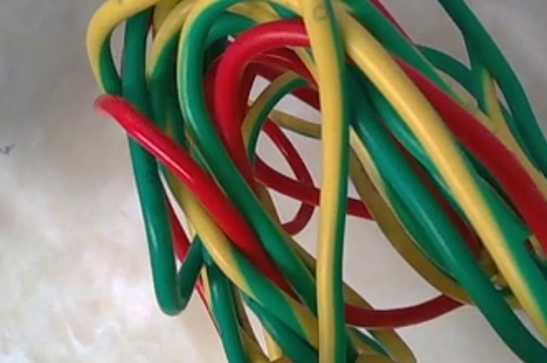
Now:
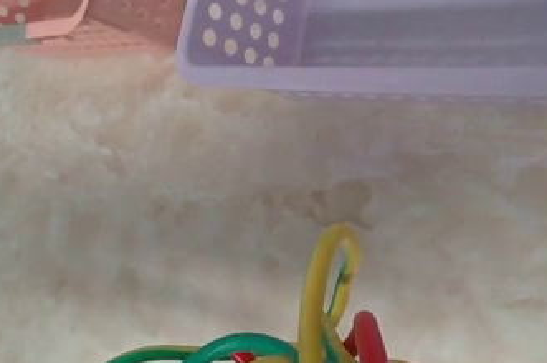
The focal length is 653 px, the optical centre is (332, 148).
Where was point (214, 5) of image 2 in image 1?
out of view
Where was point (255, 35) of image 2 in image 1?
out of view
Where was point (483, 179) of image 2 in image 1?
out of view
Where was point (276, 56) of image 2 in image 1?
out of view
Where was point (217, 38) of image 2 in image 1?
out of view
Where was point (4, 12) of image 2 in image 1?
out of view
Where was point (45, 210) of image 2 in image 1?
out of view
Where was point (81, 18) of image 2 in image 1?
out of view
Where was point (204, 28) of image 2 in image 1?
out of view
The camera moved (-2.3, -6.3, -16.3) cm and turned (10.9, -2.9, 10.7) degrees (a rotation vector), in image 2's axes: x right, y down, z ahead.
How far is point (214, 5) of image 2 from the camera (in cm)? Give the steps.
Same point in image 1: out of view, so can't triangulate
Depth by eye ≈ 34.6 cm
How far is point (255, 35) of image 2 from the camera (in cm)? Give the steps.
Same point in image 1: out of view, so can't triangulate
Depth by eye ≈ 37.1 cm
